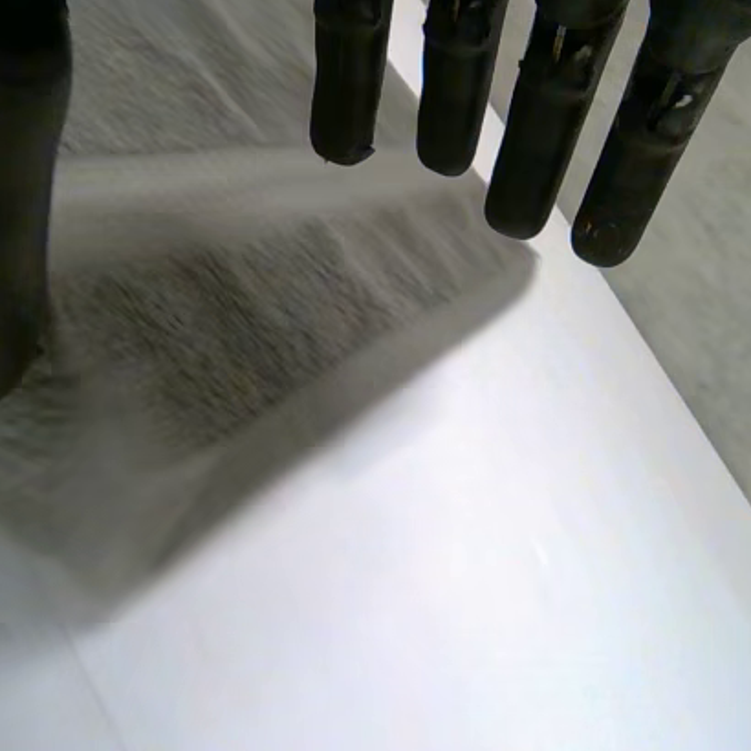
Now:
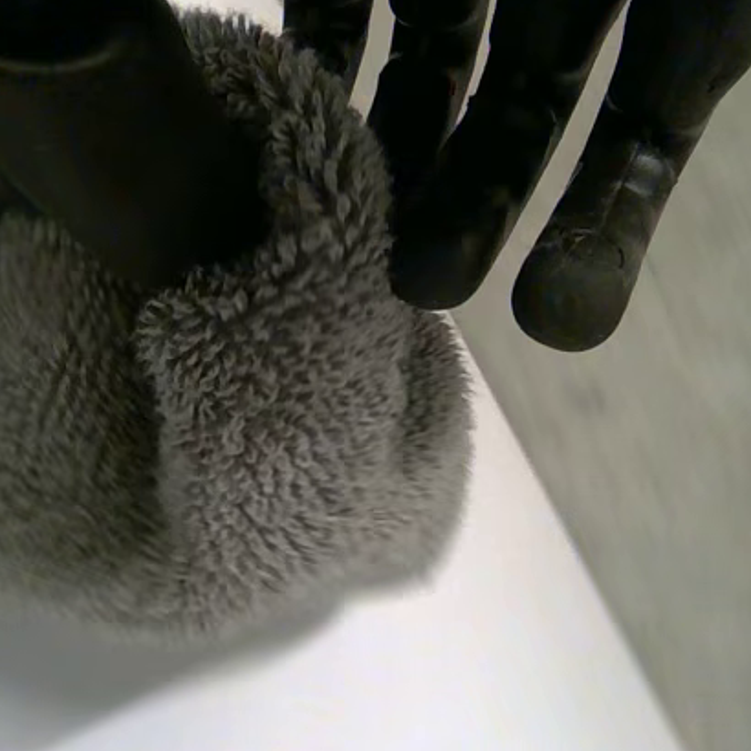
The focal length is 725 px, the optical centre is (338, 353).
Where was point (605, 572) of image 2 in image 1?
[643, 333]
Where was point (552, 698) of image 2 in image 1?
[585, 421]
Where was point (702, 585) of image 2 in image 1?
[744, 332]
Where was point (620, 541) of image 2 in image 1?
[657, 299]
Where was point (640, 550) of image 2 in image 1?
[678, 306]
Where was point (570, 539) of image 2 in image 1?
[605, 299]
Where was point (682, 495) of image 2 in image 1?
[722, 242]
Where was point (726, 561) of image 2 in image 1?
out of view
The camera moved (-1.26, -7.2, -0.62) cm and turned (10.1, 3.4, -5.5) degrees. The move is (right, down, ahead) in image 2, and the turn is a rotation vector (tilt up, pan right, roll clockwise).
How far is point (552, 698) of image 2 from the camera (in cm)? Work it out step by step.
In image 1: (585, 421)
Lens distortion: small
Corrected for the turn = (585, 421) rotated by (-10.1, -3.4, 5.5) degrees = (532, 573)
Disparity in y = 573 − 698 = -125 px
Pixels from centre = 573 − 353 = 220 px
Depth = (focal length × move down − pixels from centre × move ahead) ÷ disparity = (725 × (-7.2) − 220 × (-0.62)) ÷ (-125) = (-5220 − (-136.4)) ÷ (-125) = -5083.6 ÷ (-125) = 40.7 cm
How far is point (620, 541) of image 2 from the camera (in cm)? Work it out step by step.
In image 1: (657, 299)
Lens distortion: small
Corrected for the turn = (657, 299) rotated by (-10.1, -3.4, 5.5) degrees = (606, 455)
Disparity in y = 455 − 541 = -86 px
Pixels from centre = 455 − 353 = 102 px
Depth = (focal length × move down − pixels from centre × move ahead) ÷ disparity = (725 × (-7.2) − 102 × (-0.62)) ÷ (-86) = (-5220 − (-63.24)) ÷ (-86) = -5156.76 ÷ (-86) = 60.0 cm
